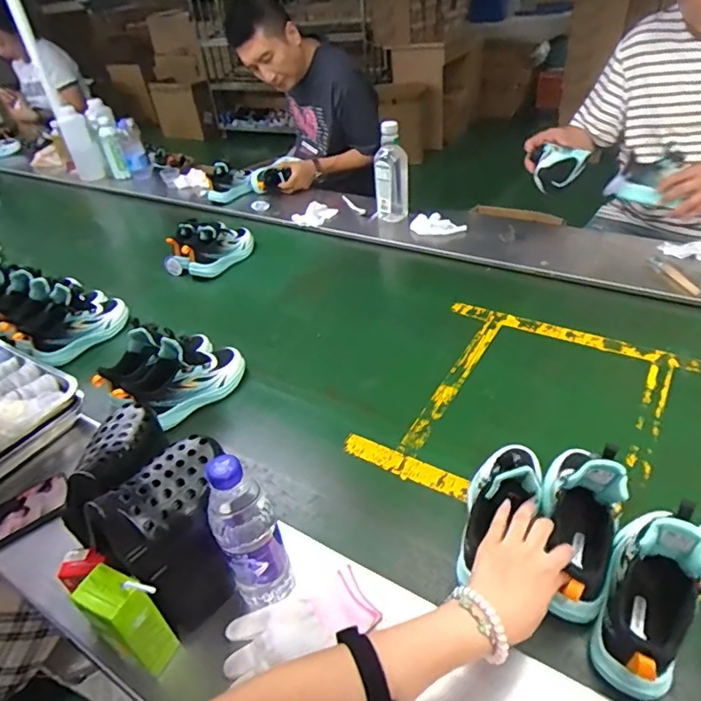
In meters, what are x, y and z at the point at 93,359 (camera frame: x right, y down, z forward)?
(-0.509, 0.018, 0.997)

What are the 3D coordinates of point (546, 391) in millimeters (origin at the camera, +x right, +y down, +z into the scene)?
(328, 69, 843)

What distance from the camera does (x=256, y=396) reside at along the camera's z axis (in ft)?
2.902

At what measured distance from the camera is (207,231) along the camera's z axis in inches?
48.05

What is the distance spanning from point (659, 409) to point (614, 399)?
6.5 centimetres

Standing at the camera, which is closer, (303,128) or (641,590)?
(641,590)

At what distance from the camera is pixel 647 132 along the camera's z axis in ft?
4.198

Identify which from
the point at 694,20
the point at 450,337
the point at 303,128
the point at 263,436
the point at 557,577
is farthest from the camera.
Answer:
the point at 303,128

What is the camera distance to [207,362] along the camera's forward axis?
0.850 metres

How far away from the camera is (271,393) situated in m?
0.891

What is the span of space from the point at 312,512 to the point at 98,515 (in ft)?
0.963

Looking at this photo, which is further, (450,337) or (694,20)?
(694,20)

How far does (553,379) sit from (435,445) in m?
0.260

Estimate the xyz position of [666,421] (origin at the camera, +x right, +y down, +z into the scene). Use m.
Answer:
(0.531, 0.119, 0.846)

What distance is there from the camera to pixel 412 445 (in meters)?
0.765

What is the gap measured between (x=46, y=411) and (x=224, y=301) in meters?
0.551

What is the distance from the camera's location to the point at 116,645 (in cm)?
50.1

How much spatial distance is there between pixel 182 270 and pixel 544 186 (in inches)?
32.84

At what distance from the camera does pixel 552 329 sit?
95.9 centimetres

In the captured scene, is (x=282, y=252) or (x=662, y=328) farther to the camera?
(x=282, y=252)

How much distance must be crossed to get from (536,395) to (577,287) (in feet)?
1.154

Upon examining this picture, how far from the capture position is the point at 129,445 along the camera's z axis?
22.79 inches

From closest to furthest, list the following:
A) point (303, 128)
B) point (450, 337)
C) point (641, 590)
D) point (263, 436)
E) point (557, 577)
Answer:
point (557, 577) < point (641, 590) < point (263, 436) < point (450, 337) < point (303, 128)
